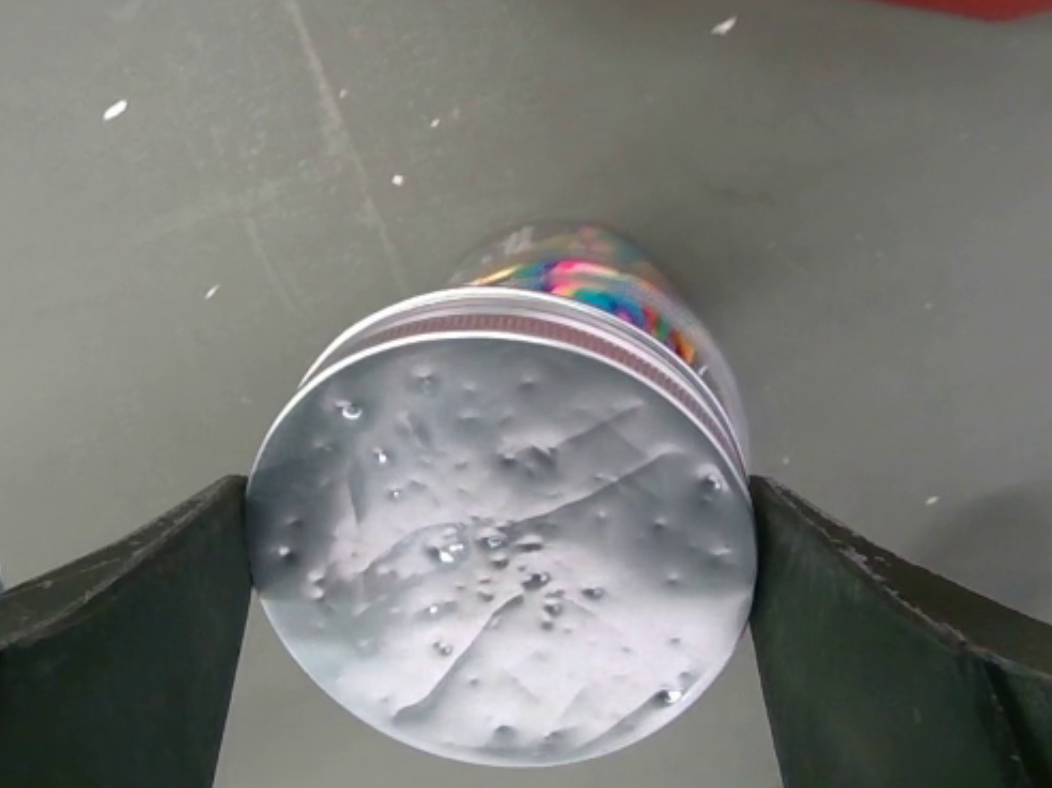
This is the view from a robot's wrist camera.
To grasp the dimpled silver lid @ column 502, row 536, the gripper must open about 7.9 centimetres.
